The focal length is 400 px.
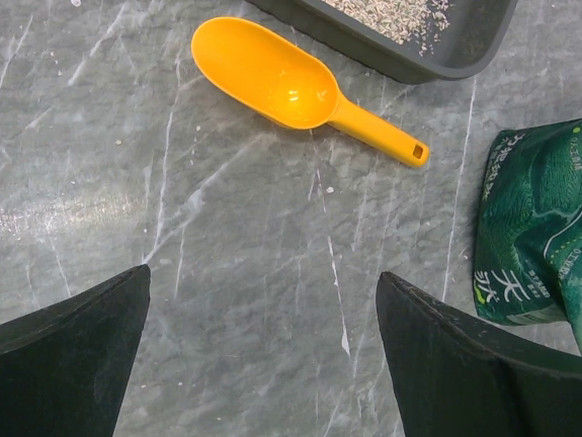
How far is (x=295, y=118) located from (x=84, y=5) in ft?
0.620

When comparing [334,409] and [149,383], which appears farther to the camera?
[334,409]

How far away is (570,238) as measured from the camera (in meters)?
0.308

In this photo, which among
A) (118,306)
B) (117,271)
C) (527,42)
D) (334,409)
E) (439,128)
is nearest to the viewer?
(118,306)

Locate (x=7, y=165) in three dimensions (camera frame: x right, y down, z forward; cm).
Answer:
(-20.9, -3.9, 28.4)

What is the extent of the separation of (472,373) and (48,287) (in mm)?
302

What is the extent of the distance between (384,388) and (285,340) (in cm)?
11.0

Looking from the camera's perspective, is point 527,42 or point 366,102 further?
point 527,42

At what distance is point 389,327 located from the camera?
0.130 meters

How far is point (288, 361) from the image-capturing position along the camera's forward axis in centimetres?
34.1

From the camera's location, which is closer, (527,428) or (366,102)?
(527,428)

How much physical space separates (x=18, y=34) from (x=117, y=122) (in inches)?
3.71

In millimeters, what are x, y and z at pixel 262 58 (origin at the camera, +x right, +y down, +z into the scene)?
(-22, -126, 314)

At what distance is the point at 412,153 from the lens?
1.208 ft

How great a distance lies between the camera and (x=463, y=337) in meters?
0.085

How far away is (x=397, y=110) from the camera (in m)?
0.396

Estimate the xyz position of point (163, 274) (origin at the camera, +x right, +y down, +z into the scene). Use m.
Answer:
(-0.102, 0.045, 0.313)

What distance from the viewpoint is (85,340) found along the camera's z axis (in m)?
0.097

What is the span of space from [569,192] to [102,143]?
1.234 feet

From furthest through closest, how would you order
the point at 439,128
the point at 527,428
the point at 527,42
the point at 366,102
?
the point at 527,42
the point at 439,128
the point at 366,102
the point at 527,428

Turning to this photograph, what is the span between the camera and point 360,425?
35.8 cm

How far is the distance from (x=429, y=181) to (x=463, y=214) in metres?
0.052

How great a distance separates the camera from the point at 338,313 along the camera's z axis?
36.0 cm
